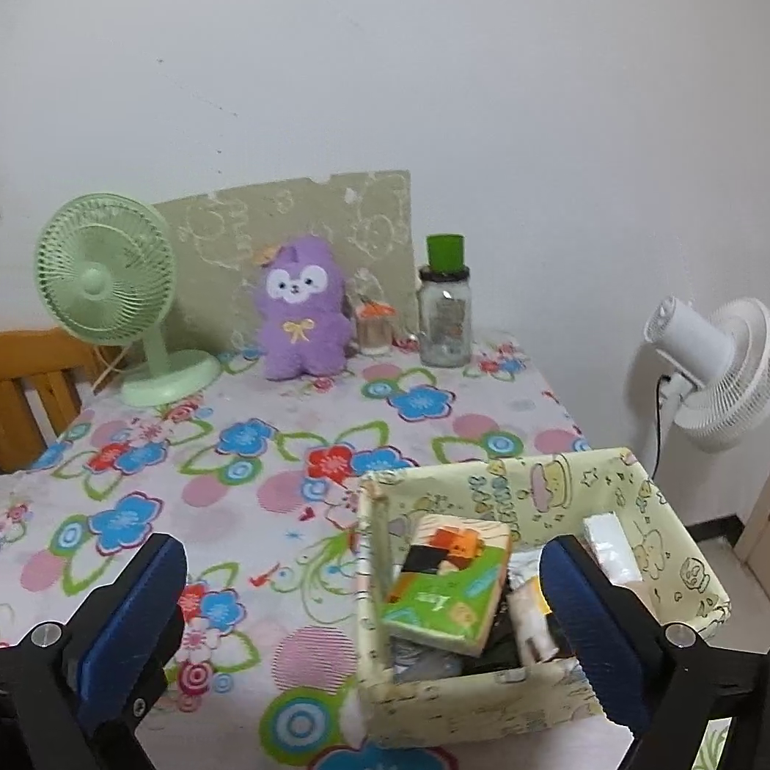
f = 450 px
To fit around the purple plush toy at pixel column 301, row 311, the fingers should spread 0.124 m.
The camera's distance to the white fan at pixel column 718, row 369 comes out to 0.574 m.
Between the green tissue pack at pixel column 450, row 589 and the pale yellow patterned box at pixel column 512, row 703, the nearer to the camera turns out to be the pale yellow patterned box.
